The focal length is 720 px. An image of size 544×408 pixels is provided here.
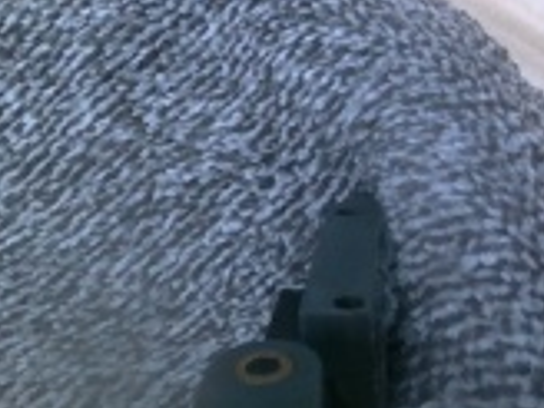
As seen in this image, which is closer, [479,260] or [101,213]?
[479,260]

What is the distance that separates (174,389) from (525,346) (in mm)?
47

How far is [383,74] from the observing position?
9.3cm

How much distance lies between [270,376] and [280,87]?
4.2 centimetres

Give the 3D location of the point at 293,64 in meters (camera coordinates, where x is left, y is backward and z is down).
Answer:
(-0.003, -0.095, -0.018)

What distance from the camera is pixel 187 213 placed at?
0.318 feet

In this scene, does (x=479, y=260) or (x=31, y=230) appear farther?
(x=31, y=230)

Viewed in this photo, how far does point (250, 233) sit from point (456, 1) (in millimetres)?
81

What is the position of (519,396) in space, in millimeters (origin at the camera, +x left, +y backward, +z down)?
(-25, -69, 19)

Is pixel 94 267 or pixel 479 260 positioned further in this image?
pixel 94 267

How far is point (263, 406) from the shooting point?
0.205 feet

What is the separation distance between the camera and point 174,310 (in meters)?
0.097

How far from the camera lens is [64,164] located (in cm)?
10.1

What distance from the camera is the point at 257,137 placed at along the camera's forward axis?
96mm

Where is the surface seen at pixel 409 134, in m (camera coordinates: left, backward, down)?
(-0.017, -0.089, -0.009)

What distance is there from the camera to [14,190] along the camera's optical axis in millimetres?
102

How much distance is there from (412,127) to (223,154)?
0.081ft

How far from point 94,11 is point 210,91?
1.9 cm

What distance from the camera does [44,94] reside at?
0.101 meters

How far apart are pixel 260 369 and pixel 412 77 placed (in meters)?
0.044

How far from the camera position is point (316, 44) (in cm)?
9.5
